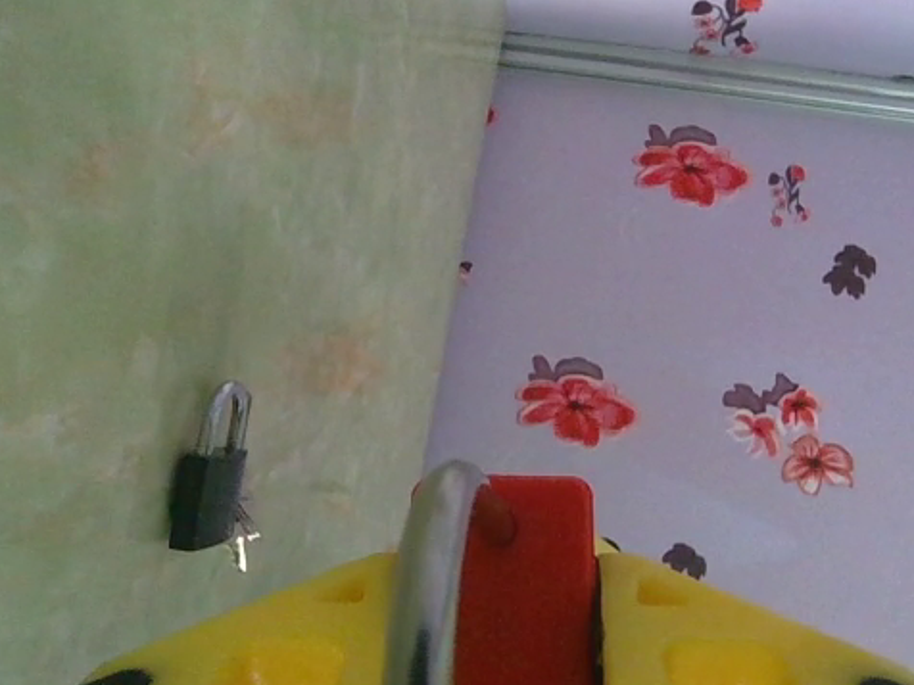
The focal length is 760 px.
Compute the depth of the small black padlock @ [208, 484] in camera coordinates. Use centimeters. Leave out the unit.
22.5
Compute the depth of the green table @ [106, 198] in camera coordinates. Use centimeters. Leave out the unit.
17.3
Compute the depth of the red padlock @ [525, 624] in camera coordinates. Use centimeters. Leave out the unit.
8.0
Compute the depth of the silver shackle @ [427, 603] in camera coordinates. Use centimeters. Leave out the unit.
6.5
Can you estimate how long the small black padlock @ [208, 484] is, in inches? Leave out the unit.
1.7
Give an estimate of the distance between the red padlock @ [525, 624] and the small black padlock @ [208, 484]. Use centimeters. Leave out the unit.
17.1
